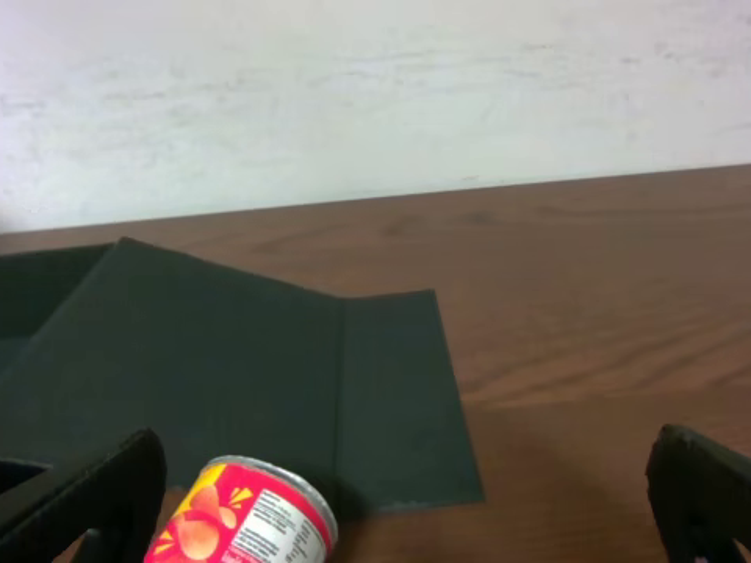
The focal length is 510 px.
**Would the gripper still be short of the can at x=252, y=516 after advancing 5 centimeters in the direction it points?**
yes

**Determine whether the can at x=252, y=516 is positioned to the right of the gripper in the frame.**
no

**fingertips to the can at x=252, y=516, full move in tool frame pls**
5.6 centimeters to the left, 9.0 centimeters down, 6.5 centimeters forward

